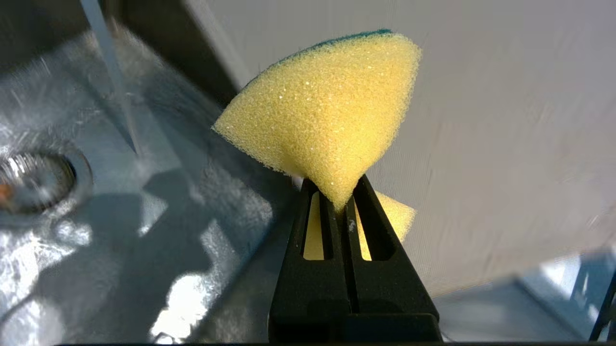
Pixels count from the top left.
<question>Estimate how far the point at (105, 235) lies from the point at (144, 270) in the physical scene.</question>
<answer>6.1 cm</answer>
<question>If I'm looking through this camera, how far away is the point at (109, 315)?</question>
<answer>33.7 cm</answer>
<question>Camera distance of the point at (22, 216)?</question>
<answer>33.0 cm</answer>
<question>How far would I have to move to get from the point at (22, 216) to the point at (95, 168) in a straight line?</question>
<answer>8.4 cm</answer>
<question>From the camera, how far is the point at (95, 168)?</question>
<answer>37.6 cm</answer>
